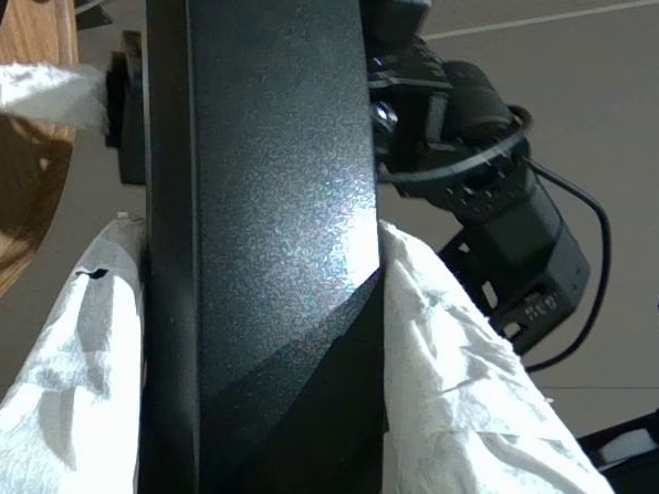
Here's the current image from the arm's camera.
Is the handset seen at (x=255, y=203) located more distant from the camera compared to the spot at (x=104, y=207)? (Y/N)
N.

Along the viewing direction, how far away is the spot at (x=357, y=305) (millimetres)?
100 millimetres.

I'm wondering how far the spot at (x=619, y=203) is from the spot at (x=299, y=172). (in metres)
0.93 metres.

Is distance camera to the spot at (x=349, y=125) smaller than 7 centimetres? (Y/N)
N.

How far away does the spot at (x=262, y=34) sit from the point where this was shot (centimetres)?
10 centimetres.

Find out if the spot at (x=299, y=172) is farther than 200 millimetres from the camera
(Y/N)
N.

